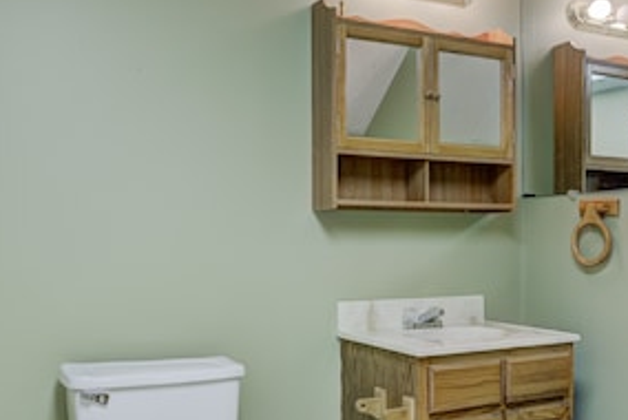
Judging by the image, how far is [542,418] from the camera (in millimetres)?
2354

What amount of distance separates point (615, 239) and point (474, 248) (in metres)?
0.54

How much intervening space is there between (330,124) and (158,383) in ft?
3.30

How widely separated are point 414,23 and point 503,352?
119cm

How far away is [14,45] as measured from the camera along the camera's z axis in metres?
2.14

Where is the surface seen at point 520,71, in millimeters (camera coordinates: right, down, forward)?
(830, -551, 2914)

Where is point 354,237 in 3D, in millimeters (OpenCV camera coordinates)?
(150, 103, 2633)

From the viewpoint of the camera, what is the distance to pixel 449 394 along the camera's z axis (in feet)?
7.15

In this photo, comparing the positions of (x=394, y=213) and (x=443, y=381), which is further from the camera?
(x=394, y=213)

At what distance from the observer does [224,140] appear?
95.4 inches

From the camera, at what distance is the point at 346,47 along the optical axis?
2442 millimetres

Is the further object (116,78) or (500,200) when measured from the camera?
(500,200)

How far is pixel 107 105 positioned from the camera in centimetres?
225

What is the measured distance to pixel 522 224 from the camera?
296cm

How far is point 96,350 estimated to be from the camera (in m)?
2.21

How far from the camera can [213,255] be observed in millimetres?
2391

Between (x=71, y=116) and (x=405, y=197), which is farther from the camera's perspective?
(x=405, y=197)

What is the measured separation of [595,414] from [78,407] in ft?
5.88

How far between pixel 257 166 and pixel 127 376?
0.85 meters

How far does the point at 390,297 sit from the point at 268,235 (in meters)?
0.54

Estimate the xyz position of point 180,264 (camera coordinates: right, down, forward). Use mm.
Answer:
(-432, 177, 2336)
